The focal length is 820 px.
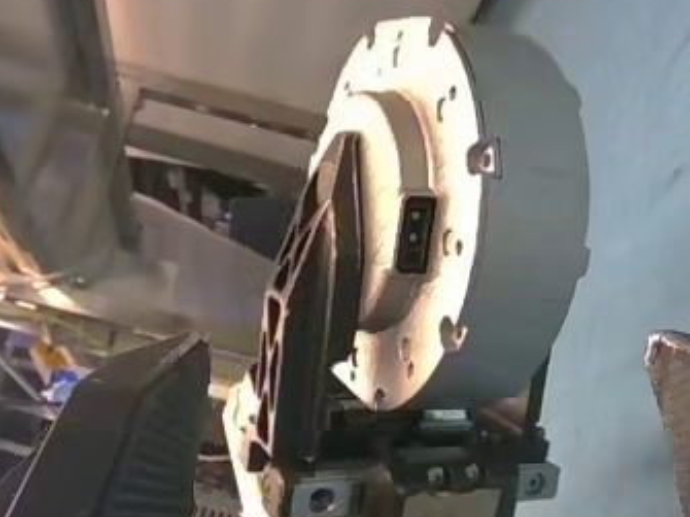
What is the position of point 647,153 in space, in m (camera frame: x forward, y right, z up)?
(0.332, 0.124, 0.043)

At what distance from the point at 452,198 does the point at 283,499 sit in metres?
0.070

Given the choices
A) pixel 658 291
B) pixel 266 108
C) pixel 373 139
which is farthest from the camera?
pixel 266 108

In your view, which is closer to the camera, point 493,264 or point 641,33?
point 493,264

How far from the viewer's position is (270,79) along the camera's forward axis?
971 mm

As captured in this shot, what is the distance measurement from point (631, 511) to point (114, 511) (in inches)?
9.43

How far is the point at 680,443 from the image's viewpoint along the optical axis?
0.324 ft

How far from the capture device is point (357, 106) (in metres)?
0.159

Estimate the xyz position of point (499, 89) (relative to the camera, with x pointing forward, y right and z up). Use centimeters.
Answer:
(13.1, 2.5, 2.7)

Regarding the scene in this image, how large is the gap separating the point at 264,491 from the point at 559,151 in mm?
94

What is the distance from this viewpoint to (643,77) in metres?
0.359

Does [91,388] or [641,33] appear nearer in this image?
[91,388]

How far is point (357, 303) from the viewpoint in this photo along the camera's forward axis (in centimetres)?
15.5

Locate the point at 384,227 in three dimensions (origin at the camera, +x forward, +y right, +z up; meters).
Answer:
(0.144, 0.007, 0.005)

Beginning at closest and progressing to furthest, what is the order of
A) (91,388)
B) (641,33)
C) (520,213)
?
(91,388), (520,213), (641,33)

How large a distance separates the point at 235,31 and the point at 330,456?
808mm

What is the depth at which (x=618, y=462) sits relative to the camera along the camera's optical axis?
0.285 m

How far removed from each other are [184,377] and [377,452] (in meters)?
0.079

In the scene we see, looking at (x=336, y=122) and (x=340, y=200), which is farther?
(x=336, y=122)

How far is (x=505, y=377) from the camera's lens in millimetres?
141

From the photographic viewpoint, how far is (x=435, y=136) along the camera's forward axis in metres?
0.141

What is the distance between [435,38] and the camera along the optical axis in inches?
5.69

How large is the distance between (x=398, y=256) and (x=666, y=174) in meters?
0.208
